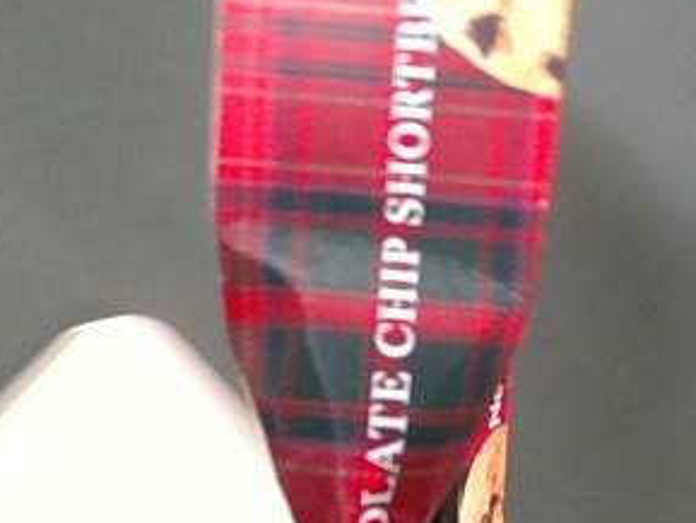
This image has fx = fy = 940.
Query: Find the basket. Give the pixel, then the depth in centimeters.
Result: not in view
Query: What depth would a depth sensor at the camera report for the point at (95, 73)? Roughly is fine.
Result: around 41 centimetres
